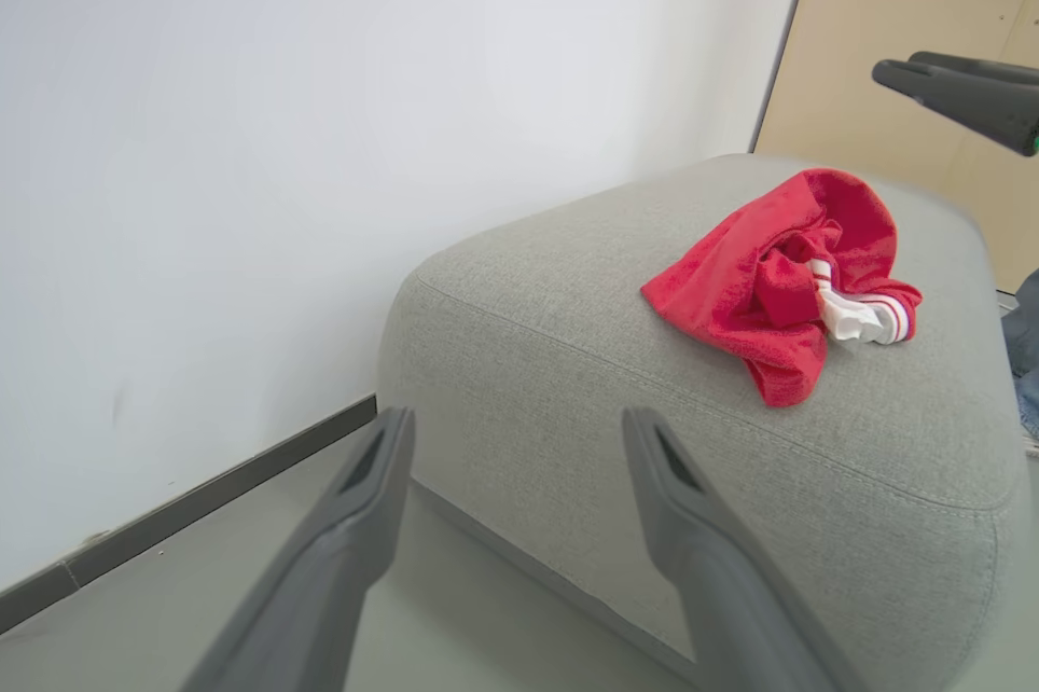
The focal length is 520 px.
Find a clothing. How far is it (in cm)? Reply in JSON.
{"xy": [781, 279], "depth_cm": 35.9}
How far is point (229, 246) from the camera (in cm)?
56.9
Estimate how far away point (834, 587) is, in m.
0.35
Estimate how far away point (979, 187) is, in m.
1.42
